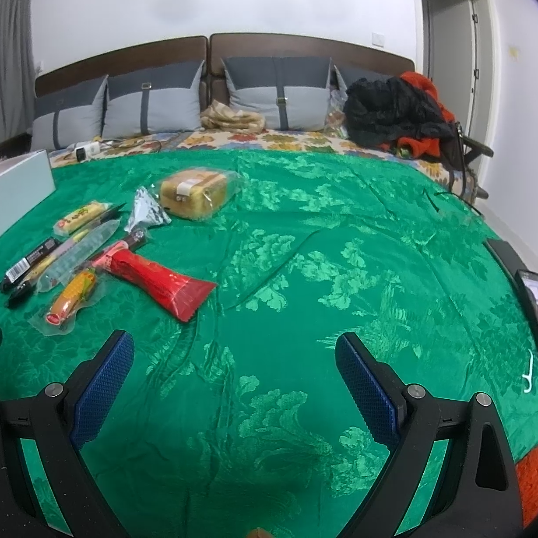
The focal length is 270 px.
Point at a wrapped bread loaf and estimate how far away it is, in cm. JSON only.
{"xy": [194, 192], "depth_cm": 33.3}
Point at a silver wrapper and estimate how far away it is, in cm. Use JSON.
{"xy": [145, 212], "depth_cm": 32.8}
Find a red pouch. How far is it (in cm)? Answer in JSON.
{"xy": [165, 282], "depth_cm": 22.1}
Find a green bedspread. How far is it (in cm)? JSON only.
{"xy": [323, 240], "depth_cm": 31.1}
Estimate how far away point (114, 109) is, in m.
1.234
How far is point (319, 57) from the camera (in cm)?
113.3
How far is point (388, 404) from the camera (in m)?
0.061
